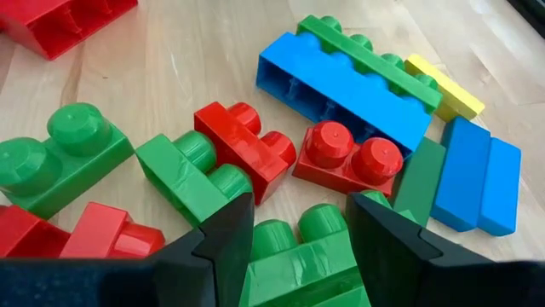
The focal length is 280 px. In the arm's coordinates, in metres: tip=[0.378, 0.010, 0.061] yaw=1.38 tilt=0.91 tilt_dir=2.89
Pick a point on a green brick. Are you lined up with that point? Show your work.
Green brick: pixel (299, 251)
Going straight down, the gripper lands at: (288, 234)
Gap right in the image ≈ 0.005 m
Gap up in the image ≈ -0.009 m
Image right, in the arm's axes = (cos(yaw), sin(yaw)) = (cos(1.38), sin(1.38)) = (0.190, 0.982)
Image up, in the arm's axes = (-sin(yaw), cos(yaw)) = (-0.982, 0.190)
Move = gap right * image right + gap up * image up = 0.005 * (0.190, 0.982) + (-0.009) * (-0.982, 0.190) = (0.010, 0.003) m
Goal = tip + move = (0.378, 0.010) + (0.010, 0.003) = (0.388, 0.013) m
Length of the move = sqrt(0.010^2 + 0.003^2) = 0.010 m
Lined up (within 0.02 m)? 0.010 < 0.02, so yes
